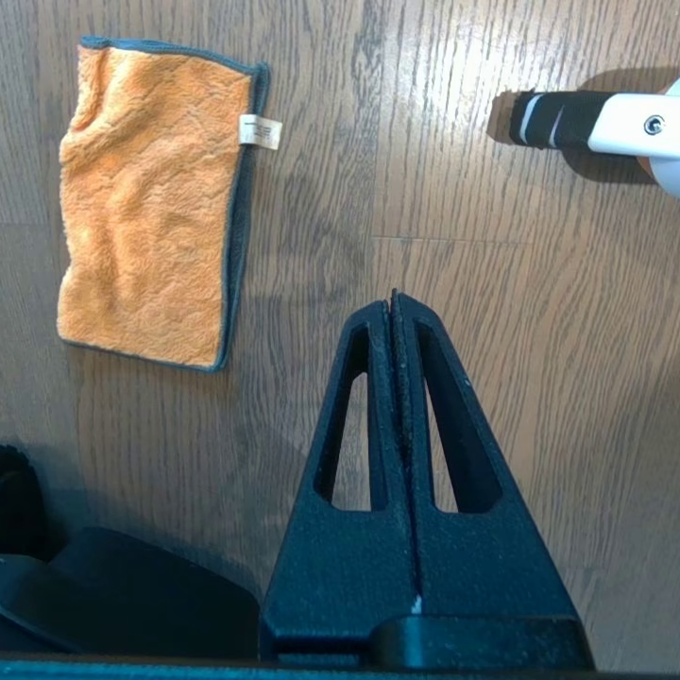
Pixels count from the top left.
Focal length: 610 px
<question>Estimate the physical length of the orange-tan microfibre cloth from the picture. I need it in meters.</question>
<answer>0.236 metres end to end.</answer>
<question>width of the orange-tan microfibre cloth? I need it in meters.</question>
<answer>About 0.140 metres.</answer>
<question>What's the camera's distance to the small white tag? I need it in meters.</question>
<answer>It's roughly 0.436 metres from the lens.</answer>
<question>What is the distance between the camera and the orange-tan microfibre cloth? I need it in meters.</question>
<answer>That's 0.446 metres.</answer>
